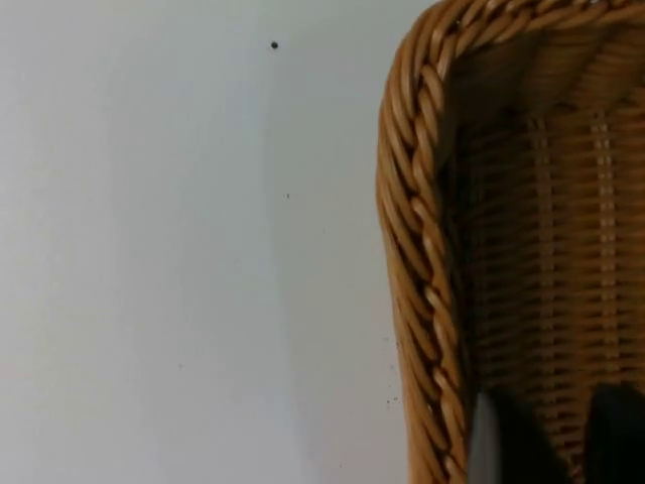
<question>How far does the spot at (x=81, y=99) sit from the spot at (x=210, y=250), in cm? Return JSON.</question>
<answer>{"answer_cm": 6.3}</answer>
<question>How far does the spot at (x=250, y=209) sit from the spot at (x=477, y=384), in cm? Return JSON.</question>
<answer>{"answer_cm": 9.8}</answer>
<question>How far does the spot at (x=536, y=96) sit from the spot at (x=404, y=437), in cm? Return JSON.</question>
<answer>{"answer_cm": 12.4}</answer>
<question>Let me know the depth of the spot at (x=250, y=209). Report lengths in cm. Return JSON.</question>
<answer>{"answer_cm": 21.0}</answer>
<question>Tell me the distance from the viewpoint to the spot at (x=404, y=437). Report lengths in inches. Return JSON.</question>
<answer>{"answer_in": 8.7}</answer>
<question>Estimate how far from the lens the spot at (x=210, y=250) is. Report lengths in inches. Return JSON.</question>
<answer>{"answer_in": 8.2}</answer>
